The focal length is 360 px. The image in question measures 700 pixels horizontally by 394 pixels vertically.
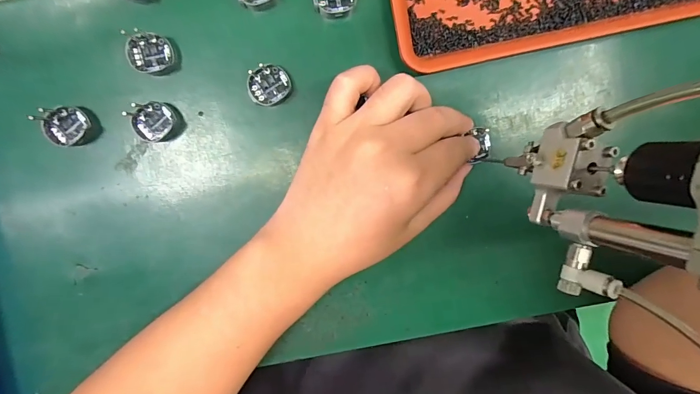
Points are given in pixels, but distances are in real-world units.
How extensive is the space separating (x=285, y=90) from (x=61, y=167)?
174 millimetres

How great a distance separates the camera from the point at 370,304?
0.282 meters

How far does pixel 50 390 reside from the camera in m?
0.287

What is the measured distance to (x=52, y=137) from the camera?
244mm

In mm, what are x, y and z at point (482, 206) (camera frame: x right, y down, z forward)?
(98, 7, 263)

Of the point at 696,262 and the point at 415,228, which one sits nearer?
the point at 696,262

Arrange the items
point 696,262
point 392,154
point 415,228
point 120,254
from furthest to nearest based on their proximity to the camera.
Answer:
point 120,254 > point 415,228 > point 392,154 > point 696,262

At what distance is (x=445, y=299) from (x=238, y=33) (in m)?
0.249

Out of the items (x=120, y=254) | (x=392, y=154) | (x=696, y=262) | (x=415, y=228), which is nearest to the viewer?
(x=696, y=262)

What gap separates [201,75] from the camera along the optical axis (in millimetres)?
250

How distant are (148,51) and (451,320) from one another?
295 millimetres

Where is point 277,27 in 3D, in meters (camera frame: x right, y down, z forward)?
(-0.050, -0.118, 0.248)

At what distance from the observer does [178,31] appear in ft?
0.802

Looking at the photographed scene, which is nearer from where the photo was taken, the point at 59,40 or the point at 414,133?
the point at 414,133

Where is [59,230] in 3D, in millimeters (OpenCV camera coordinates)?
(-217, 25, 268)

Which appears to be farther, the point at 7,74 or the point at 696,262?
the point at 7,74

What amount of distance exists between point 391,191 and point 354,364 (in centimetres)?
17.8

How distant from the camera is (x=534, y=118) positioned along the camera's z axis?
0.258 metres

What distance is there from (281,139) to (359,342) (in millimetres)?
171

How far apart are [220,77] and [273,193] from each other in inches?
3.48

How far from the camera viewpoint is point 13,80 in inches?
9.79

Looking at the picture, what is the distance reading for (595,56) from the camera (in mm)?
249

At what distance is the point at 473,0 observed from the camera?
0.241 meters
